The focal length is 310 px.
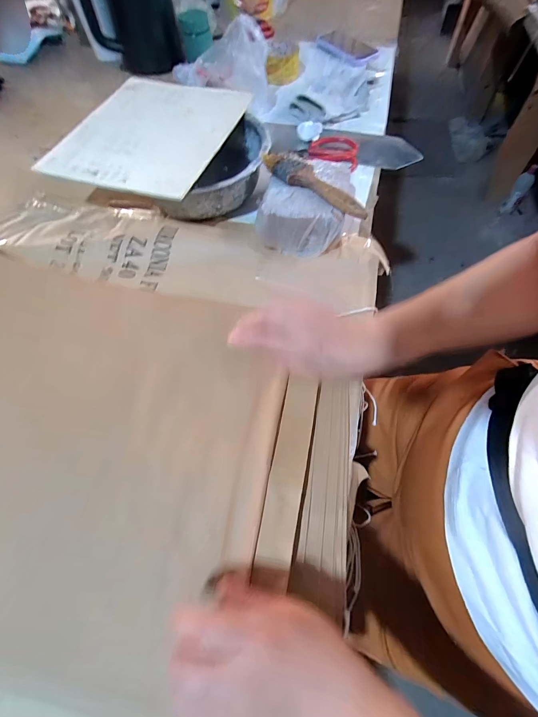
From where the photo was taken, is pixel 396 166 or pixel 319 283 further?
pixel 396 166

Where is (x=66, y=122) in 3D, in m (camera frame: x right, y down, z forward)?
(-0.454, -0.530, 0.701)

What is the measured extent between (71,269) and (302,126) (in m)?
0.482

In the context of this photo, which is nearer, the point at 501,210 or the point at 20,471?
the point at 20,471

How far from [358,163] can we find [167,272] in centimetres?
38.4

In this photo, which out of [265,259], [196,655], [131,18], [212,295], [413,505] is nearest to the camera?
[196,655]

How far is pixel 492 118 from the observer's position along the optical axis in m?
1.634

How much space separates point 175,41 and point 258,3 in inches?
12.72

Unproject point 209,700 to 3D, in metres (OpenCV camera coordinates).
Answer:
(-0.033, 0.192, 0.174)

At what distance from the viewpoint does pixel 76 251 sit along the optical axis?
18.65 inches

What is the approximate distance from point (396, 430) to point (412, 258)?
4.055ft

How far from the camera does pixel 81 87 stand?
0.800m

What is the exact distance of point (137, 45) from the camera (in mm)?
765

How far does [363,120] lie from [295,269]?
0.420 metres

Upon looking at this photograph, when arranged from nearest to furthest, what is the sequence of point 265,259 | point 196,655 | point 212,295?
point 196,655, point 212,295, point 265,259

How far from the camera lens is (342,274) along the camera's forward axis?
1.426ft

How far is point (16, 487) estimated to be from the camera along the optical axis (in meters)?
0.360

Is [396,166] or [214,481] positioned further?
[396,166]

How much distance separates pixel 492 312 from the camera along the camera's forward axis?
0.967 ft

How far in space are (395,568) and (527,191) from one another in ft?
5.049

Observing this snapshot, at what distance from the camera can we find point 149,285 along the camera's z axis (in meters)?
0.446

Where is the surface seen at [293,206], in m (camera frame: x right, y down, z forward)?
(0.033, -0.203, 0.415)

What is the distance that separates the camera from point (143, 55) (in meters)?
0.782
